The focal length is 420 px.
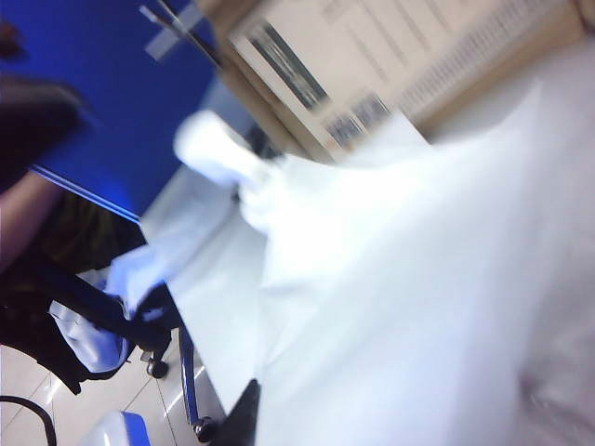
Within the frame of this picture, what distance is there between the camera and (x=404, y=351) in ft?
0.72

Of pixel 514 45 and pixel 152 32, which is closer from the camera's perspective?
pixel 514 45

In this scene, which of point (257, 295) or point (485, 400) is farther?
point (257, 295)

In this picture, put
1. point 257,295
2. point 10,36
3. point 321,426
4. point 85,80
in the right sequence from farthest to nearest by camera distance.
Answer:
point 85,80
point 257,295
point 321,426
point 10,36

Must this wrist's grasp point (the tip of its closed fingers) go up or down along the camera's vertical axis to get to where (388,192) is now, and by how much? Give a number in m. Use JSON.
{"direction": "up", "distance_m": 0.055}

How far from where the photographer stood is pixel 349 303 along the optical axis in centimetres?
25.5

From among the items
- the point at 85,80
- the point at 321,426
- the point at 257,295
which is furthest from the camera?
the point at 85,80

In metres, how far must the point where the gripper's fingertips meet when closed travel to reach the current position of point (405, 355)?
0.14

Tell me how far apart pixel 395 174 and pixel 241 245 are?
155mm

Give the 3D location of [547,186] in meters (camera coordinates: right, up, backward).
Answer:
(0.131, 0.019, -0.229)

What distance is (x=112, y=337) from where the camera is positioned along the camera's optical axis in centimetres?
88.3

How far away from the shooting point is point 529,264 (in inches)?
8.34

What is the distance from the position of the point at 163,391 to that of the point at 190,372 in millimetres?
352

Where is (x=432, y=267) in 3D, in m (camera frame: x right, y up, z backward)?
(0.071, -0.025, -0.233)

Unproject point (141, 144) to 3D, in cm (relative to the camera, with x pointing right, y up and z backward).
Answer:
(-16.3, 7.8, -43.0)

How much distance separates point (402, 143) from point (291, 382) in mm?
157

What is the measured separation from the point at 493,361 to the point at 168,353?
149.5 cm

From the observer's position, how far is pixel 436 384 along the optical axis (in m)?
0.20

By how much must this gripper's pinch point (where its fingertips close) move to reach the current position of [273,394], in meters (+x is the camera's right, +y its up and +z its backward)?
(-0.009, -0.068, -0.163)

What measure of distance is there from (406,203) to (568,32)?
0.14 m

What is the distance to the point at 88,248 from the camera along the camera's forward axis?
2.854 ft

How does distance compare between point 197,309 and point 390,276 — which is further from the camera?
point 197,309

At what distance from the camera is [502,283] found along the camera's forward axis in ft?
0.69

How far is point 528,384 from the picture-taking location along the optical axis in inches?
7.57

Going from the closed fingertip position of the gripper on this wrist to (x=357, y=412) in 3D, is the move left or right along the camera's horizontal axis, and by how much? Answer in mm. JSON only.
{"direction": "right", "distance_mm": 37}

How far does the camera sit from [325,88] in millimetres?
267

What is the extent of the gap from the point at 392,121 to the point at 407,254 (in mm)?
79
